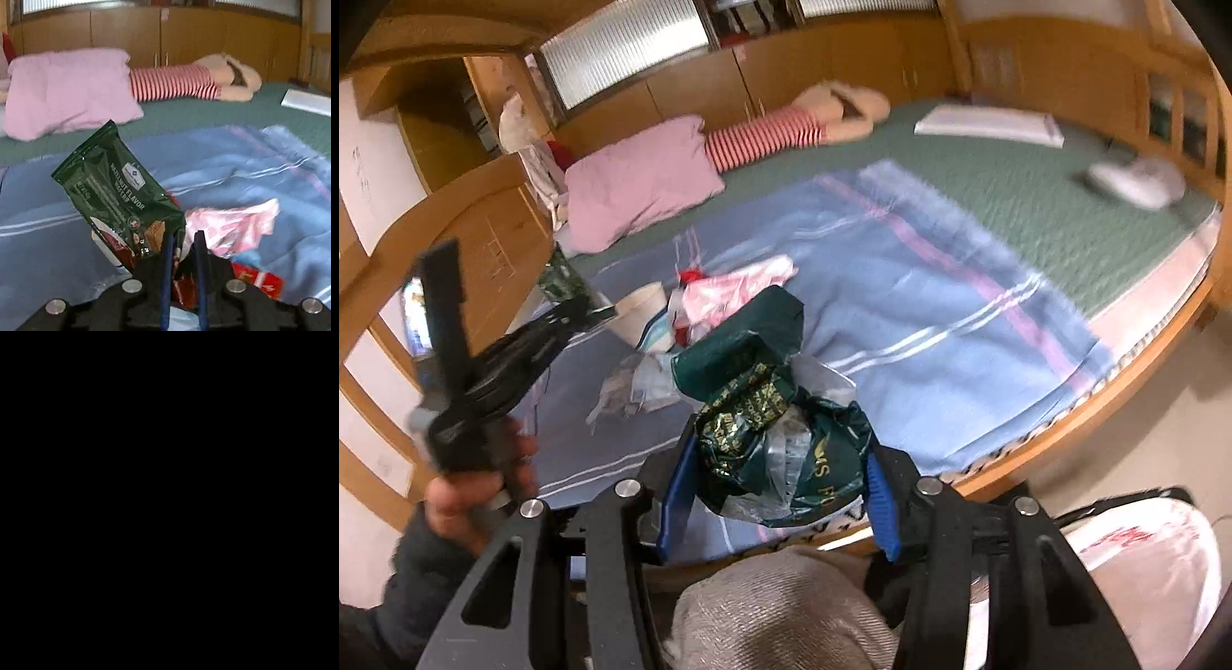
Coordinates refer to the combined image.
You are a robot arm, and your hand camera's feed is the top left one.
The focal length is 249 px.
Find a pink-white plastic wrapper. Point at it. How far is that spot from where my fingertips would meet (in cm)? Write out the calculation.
Where the fingertips would meet: at (182, 242), depth ≈ 13.1 cm
Pink-white plastic wrapper: at (232, 226), depth ≈ 29.3 cm
Forward = object depth - fingertip depth = 29.3 - 13.1 = 16.2 cm
Right of the fingertips ≈ 6.1 cm
Down from the fingertips ≈ 2.5 cm
Straight-line distance = sqrt(forward^2 + right^2 + down^2) = sqrt(16.2^2 + 6.1^2 + 2.5^2) = 17.5 cm
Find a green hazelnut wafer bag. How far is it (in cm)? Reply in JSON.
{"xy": [116, 196], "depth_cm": 13.6}
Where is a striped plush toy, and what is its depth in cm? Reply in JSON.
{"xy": [192, 82], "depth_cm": 104.2}
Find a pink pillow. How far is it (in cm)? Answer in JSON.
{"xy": [67, 98], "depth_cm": 73.6}
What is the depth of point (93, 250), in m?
0.332
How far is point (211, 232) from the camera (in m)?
0.288
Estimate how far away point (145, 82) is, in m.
0.979
